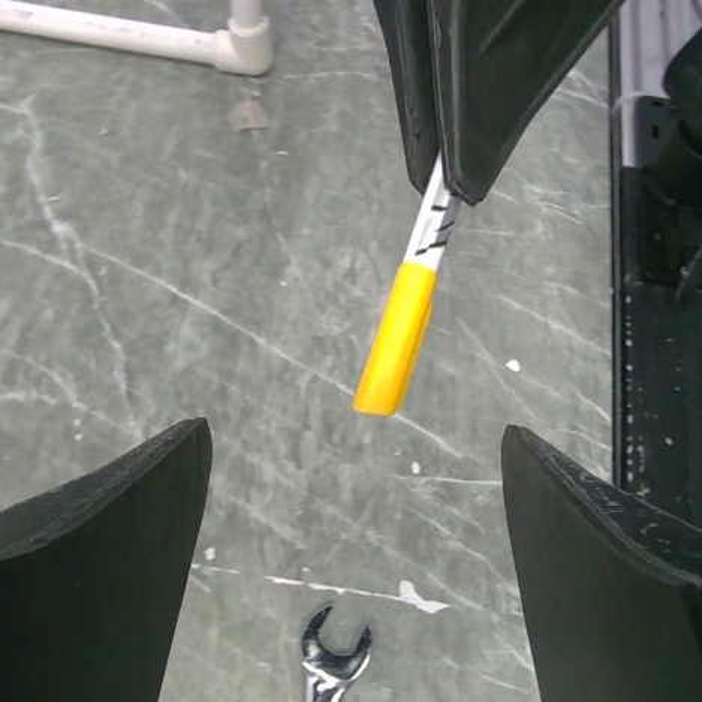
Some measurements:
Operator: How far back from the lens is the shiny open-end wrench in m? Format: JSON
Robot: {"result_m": 0.375}
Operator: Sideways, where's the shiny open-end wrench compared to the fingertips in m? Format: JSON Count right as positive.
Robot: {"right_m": -0.022}
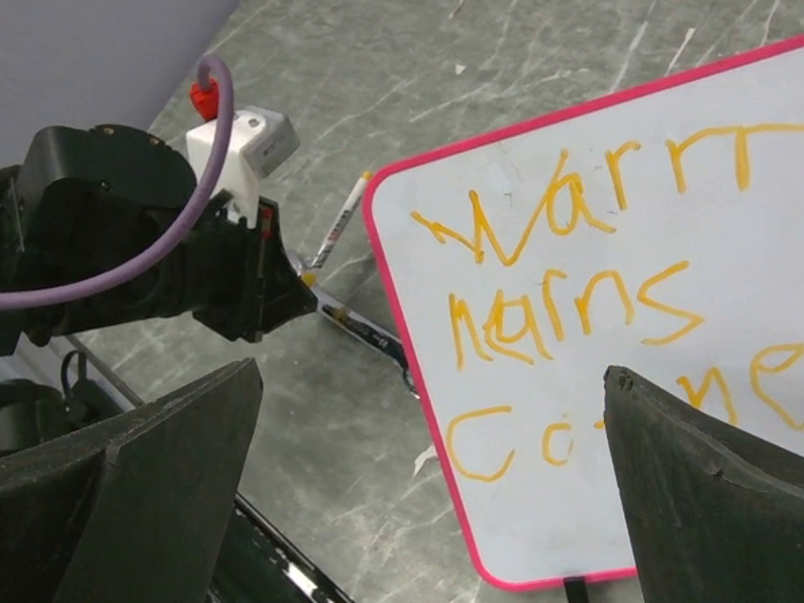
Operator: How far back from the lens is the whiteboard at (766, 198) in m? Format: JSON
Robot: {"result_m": 0.299}
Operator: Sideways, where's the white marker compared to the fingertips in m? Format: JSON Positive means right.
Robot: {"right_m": -0.107}
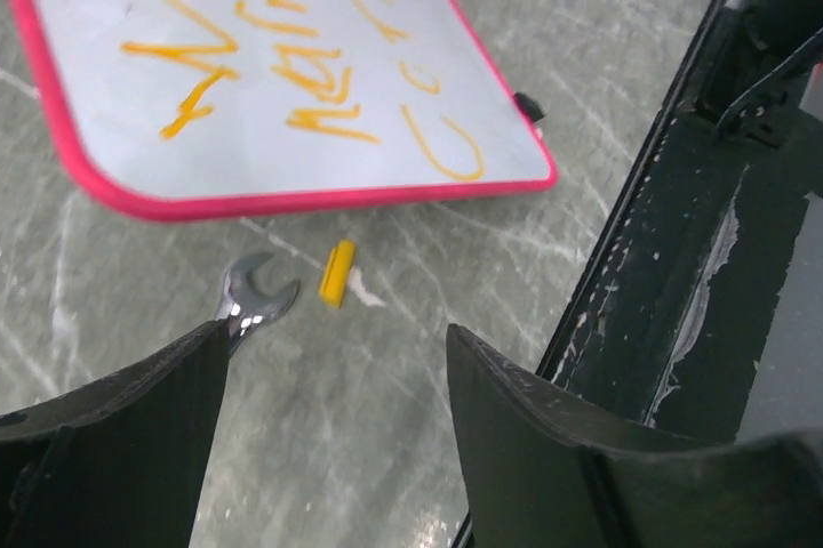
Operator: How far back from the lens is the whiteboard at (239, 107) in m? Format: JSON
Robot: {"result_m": 0.187}
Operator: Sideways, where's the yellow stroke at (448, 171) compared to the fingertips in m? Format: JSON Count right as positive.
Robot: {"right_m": 0.049}
